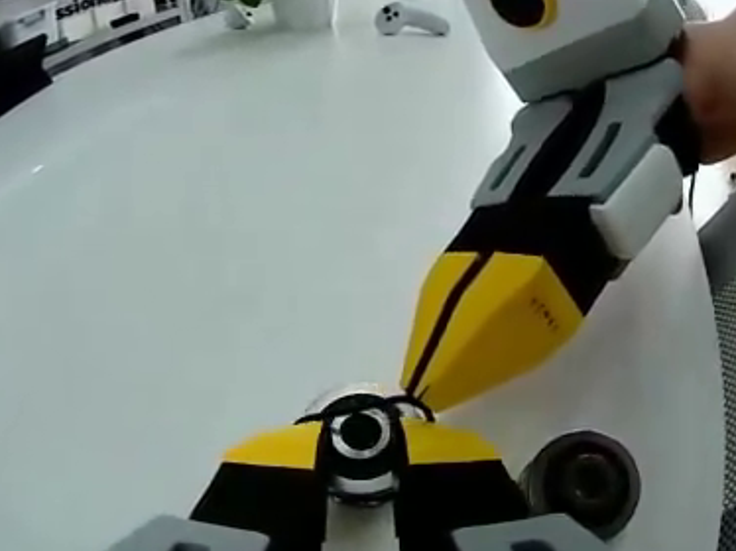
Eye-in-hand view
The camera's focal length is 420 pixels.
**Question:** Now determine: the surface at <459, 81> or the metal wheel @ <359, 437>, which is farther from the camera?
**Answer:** surface at <459, 81>

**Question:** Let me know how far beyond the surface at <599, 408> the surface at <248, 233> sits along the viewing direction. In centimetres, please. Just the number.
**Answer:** 9.1

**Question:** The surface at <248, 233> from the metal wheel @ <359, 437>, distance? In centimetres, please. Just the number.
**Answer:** 14.9

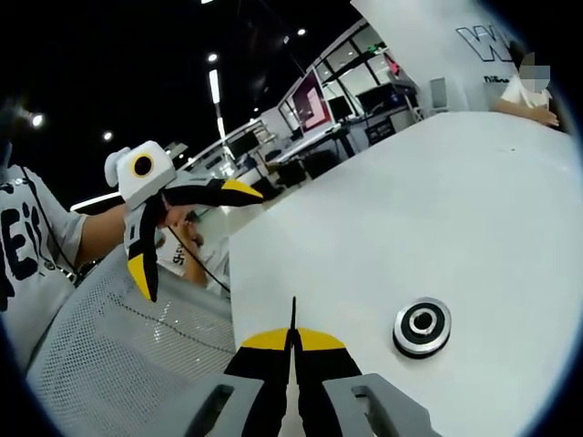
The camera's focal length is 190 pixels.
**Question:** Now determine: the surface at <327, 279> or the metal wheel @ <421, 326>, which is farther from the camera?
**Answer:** surface at <327, 279>

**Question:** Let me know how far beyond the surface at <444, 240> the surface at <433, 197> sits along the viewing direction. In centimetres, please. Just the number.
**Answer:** 6.2

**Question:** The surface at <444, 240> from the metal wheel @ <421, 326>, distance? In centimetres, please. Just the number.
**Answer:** 10.9

